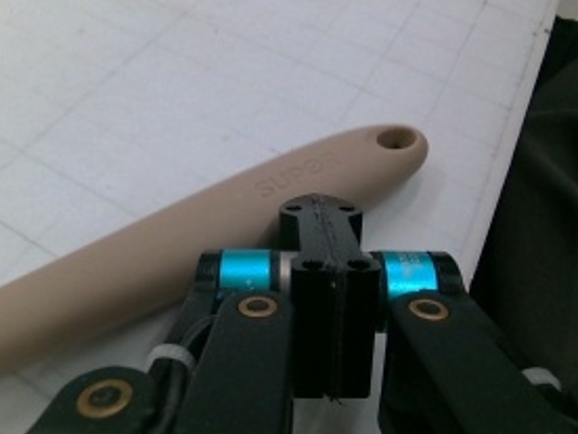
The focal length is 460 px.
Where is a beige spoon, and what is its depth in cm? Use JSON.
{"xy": [143, 277], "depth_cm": 8.7}
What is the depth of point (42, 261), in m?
0.111
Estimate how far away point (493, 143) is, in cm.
14.5
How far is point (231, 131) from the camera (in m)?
0.139
